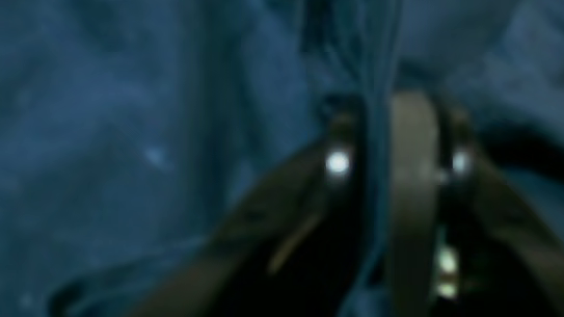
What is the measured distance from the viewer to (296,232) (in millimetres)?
85

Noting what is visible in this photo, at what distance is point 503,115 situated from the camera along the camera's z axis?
0.658 ft

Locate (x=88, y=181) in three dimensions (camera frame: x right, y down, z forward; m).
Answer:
(-0.053, 0.007, 0.172)

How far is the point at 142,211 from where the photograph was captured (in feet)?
0.560

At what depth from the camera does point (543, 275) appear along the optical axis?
6.7 cm

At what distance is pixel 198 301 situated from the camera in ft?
0.230

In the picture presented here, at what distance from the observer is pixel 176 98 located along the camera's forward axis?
0.178 metres

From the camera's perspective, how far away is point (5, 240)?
6.49 inches

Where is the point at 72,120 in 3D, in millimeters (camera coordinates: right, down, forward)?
(-59, -11, 176)

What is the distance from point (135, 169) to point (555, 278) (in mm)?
131

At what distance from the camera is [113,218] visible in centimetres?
17.0

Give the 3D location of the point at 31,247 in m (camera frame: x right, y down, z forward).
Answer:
(-0.065, 0.024, 0.166)

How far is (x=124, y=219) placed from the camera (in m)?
0.170

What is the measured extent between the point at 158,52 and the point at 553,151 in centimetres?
14.4
